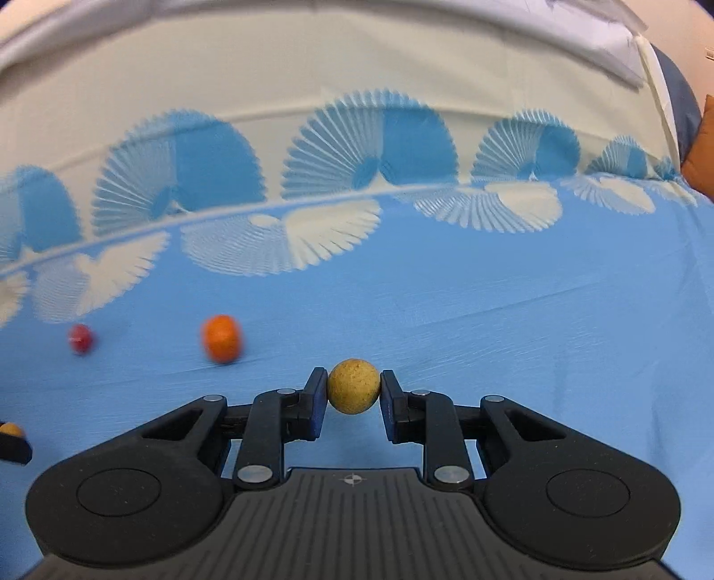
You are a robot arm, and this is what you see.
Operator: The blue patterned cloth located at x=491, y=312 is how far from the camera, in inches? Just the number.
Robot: 10.5
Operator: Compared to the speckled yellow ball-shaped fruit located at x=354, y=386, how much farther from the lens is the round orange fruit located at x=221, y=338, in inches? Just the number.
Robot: 4.1
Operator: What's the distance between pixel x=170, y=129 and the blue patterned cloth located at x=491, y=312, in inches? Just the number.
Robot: 17.6
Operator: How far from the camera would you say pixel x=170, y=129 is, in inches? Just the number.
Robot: 14.1
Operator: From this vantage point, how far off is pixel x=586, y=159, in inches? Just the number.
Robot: 19.9
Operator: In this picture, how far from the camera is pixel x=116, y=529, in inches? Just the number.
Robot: 1.3
